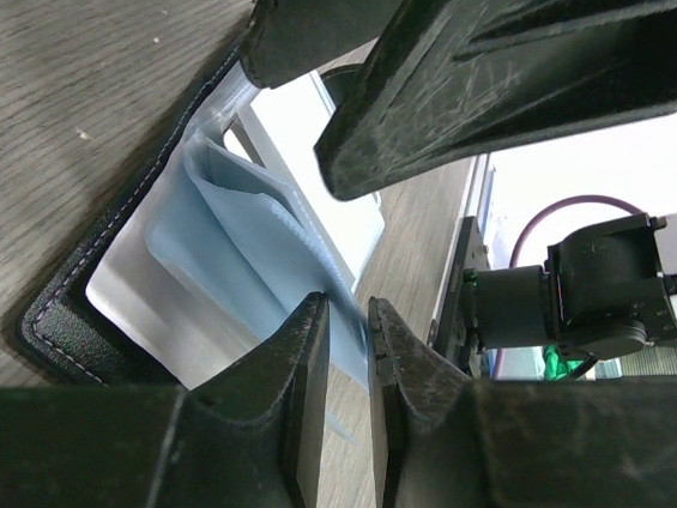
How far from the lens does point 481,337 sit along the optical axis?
0.395m

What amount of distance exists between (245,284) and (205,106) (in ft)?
0.201

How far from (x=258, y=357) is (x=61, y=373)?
0.050 meters

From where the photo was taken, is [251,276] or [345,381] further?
[345,381]

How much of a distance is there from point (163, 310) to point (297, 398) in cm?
7.6

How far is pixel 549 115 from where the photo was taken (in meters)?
0.108

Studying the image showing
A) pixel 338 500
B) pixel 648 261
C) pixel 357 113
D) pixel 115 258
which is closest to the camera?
pixel 357 113

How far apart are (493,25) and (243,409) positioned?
77 mm

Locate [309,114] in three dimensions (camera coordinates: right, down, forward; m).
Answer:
(-0.013, -0.062, 0.229)

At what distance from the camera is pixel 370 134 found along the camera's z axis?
0.313ft

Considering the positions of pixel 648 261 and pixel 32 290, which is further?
pixel 648 261

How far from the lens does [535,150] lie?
64.5cm

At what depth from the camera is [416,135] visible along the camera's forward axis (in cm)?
10.0

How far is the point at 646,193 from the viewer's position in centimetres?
63.2

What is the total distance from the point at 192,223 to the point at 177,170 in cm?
1.7

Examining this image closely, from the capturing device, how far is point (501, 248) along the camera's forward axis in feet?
2.021

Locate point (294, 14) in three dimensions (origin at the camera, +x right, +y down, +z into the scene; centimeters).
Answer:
(-1.1, -6.1, 13.0)

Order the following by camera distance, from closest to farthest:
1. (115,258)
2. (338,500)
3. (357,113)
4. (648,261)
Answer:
(357,113), (115,258), (338,500), (648,261)

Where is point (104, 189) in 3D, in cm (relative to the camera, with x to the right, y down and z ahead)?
(-6.0, -1.6, 13.3)

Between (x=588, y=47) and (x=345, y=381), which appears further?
(x=345, y=381)

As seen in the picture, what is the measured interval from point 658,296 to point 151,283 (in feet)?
0.979

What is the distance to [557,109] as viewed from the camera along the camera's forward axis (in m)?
0.108

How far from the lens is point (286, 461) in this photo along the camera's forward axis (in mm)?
65
